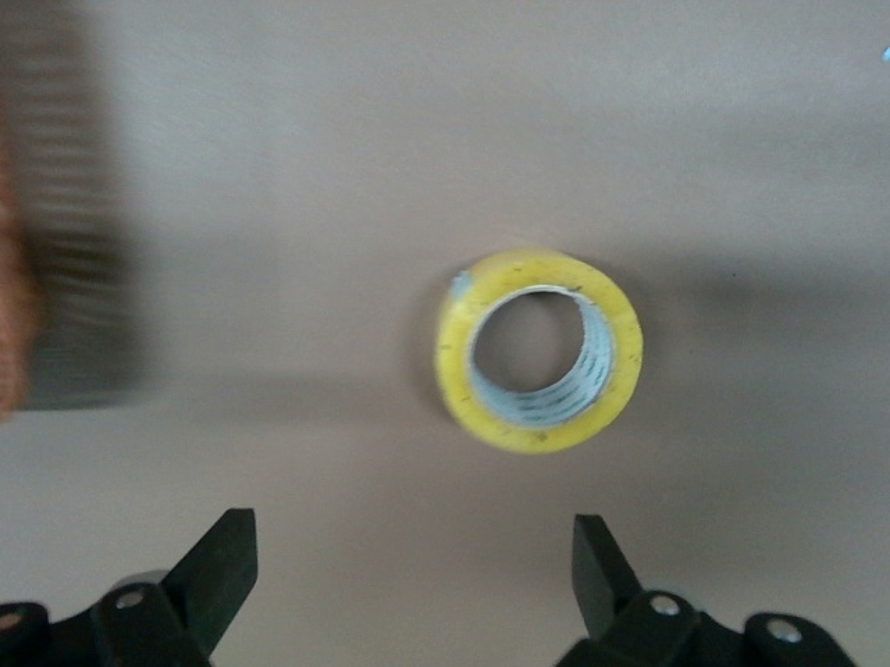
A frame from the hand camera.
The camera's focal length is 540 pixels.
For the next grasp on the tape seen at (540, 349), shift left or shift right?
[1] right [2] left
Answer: 1
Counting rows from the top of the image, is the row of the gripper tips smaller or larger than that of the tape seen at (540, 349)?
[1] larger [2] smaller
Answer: 1
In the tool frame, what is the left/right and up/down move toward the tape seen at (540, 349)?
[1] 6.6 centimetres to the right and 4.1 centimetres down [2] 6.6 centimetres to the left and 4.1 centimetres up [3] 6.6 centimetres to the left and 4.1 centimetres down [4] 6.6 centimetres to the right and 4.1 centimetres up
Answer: 4
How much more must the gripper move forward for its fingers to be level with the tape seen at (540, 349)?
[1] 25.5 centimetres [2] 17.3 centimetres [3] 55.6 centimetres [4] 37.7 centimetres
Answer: 2
